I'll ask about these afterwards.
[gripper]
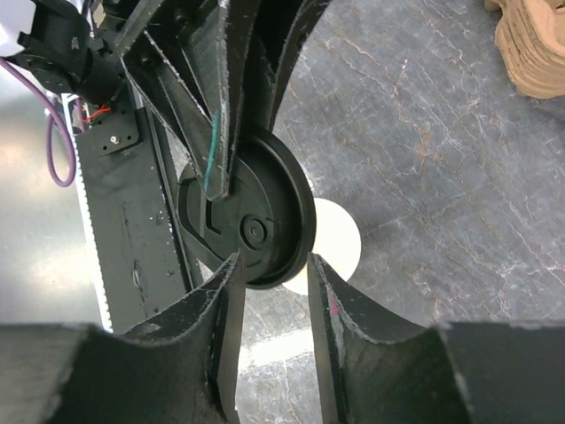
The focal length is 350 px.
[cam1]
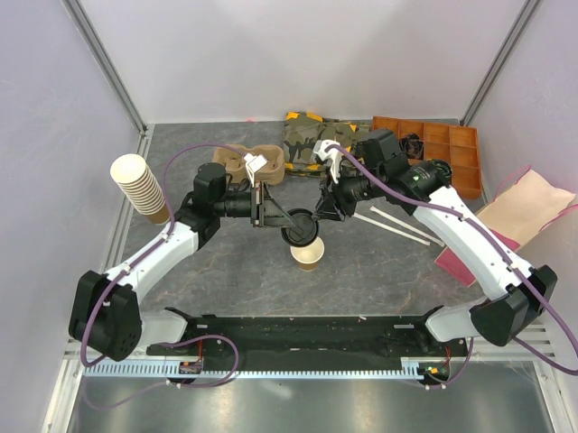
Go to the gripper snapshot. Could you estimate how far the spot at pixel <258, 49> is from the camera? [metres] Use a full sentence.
The spot at pixel <258, 49> lies at roughly 0.169 m from the camera.
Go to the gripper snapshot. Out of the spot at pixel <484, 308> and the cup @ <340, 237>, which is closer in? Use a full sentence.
Looking at the spot at pixel <484, 308> and the cup @ <340, 237>, what sits nearer the lens is the cup @ <340, 237>.
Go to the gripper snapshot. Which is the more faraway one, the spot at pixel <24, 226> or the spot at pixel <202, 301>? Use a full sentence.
Comparing how far the spot at pixel <24, 226> and the spot at pixel <202, 301> are from the camera, the farther is the spot at pixel <24, 226>.
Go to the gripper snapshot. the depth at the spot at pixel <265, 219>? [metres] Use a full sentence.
Looking through the camera, the spot at pixel <265, 219> is about 0.162 m away.
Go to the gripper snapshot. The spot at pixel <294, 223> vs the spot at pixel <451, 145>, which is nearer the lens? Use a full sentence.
Between the spot at pixel <294, 223> and the spot at pixel <451, 145>, the one that comes first in depth is the spot at pixel <294, 223>.
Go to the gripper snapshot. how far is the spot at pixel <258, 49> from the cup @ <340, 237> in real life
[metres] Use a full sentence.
The 3D distance between the cup @ <340, 237> and the spot at pixel <258, 49> comes to 0.189 m.
